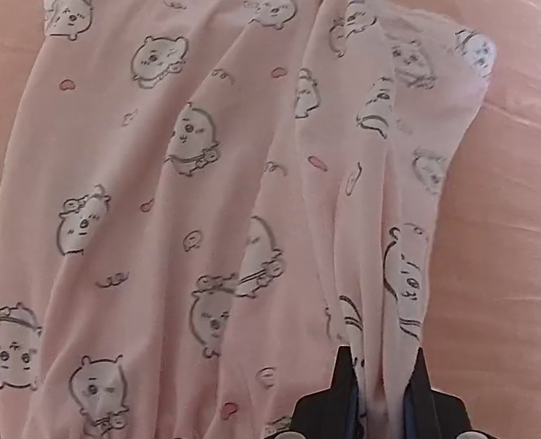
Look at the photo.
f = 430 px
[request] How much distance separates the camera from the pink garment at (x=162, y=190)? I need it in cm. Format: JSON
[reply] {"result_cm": 20.0}
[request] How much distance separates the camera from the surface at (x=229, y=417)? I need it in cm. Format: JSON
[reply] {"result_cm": 16.7}
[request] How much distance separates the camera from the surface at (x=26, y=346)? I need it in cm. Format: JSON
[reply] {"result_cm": 17.3}
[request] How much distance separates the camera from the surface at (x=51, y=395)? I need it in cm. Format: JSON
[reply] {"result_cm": 15.9}
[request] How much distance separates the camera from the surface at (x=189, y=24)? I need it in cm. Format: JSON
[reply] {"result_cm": 23.7}
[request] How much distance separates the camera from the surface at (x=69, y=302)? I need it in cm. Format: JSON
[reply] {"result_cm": 17.8}
